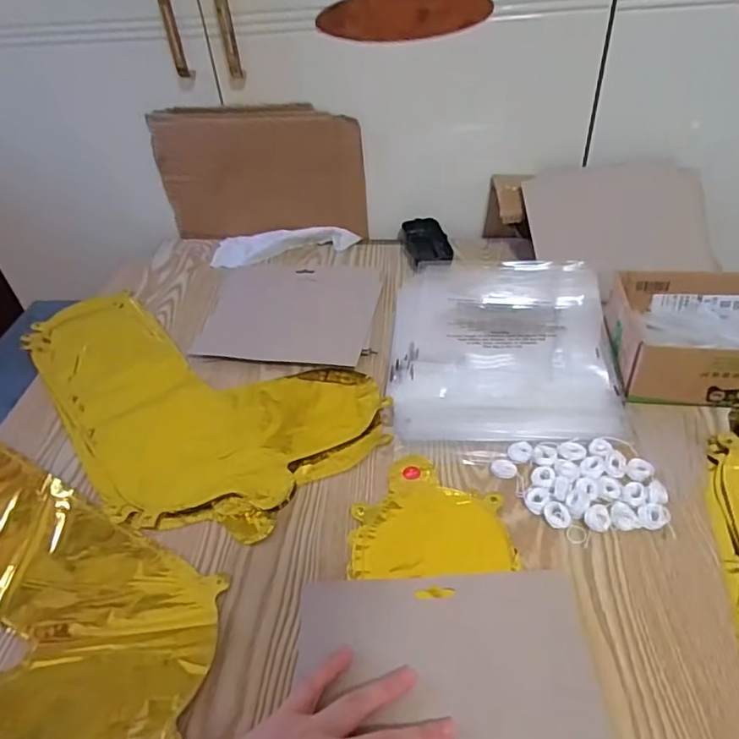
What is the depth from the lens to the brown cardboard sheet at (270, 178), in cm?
73.9
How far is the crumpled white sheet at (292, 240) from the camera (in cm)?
75.8
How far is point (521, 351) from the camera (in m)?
0.581
